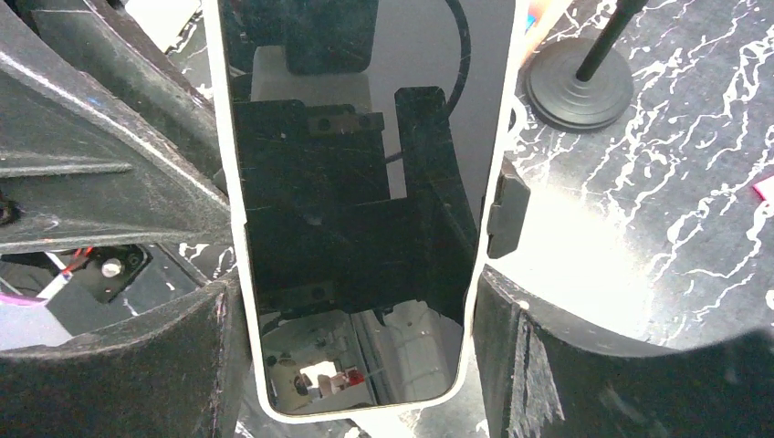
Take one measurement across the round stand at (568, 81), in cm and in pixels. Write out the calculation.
Physical size ≈ 10.8 cm
Edge pixels: (531, 64), (625, 109)
Size in pixels = √((625 − 531)² + (109 − 64)²) = 104 px
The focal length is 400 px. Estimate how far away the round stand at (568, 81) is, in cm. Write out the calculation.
Distance = focal length × physical size ÷ size in pixels = 400 × 10.8 ÷ 104 = 41.5 cm
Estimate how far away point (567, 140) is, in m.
0.421
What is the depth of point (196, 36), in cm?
49.9
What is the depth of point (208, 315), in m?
0.096
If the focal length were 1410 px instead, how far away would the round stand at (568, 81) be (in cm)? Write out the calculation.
Distance = focal length × physical size ÷ size in pixels = 1410 × 10.8 ÷ 104 = 146.4 cm
